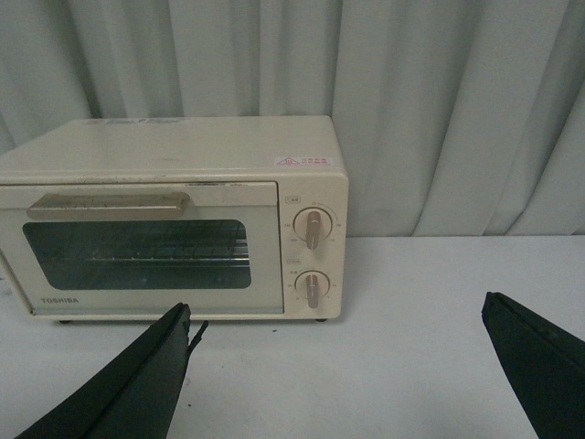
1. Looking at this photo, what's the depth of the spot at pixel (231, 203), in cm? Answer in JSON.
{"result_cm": 33.4}
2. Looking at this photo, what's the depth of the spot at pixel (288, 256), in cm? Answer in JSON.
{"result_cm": 37.0}
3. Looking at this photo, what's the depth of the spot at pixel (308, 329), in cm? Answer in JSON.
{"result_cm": 44.0}
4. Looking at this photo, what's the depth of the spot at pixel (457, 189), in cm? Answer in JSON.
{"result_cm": 53.9}
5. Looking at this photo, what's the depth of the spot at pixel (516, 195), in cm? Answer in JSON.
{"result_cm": 55.6}
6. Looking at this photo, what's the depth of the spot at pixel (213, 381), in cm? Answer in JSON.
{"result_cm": 37.9}
